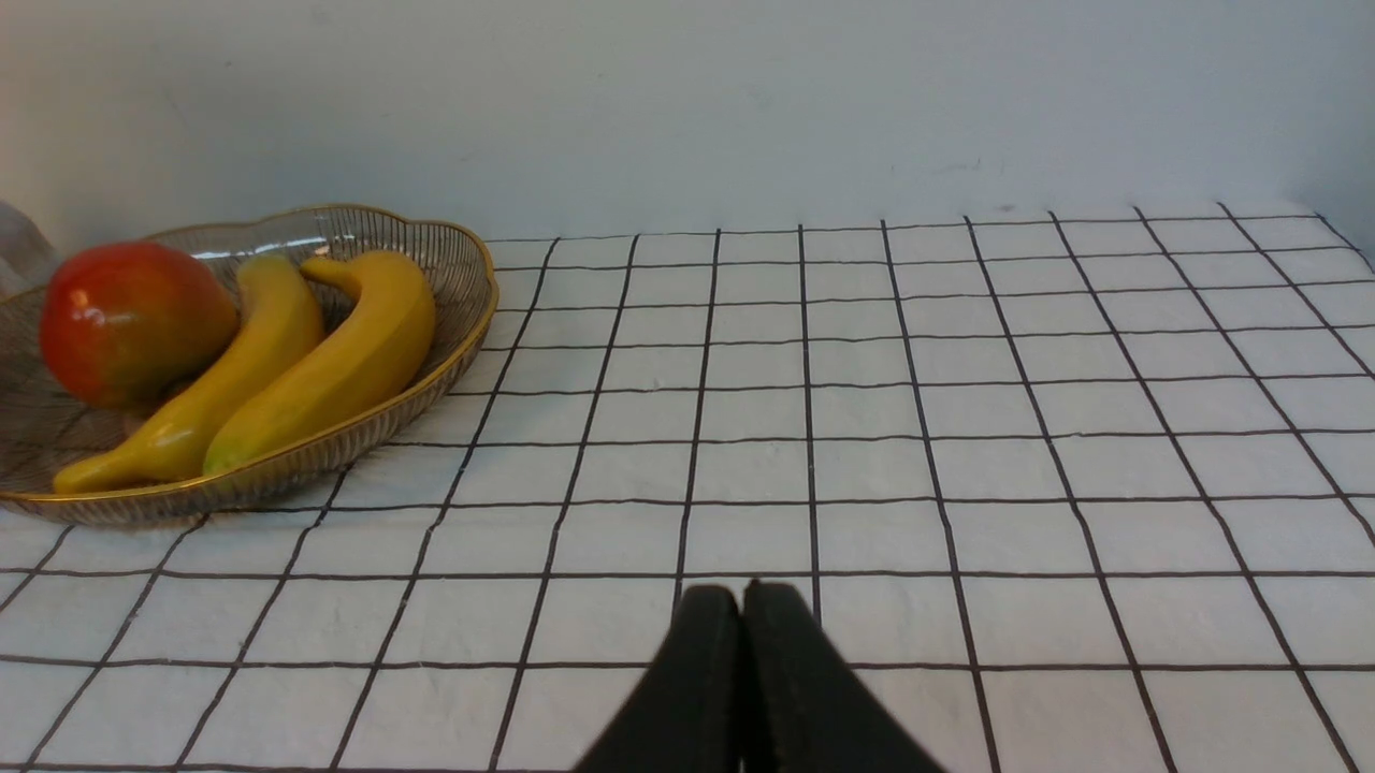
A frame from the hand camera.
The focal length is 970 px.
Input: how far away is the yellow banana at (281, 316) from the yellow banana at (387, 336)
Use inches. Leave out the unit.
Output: 2.1
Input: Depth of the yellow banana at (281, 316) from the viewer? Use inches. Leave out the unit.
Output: 17.9
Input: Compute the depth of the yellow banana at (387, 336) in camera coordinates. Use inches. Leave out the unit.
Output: 17.5
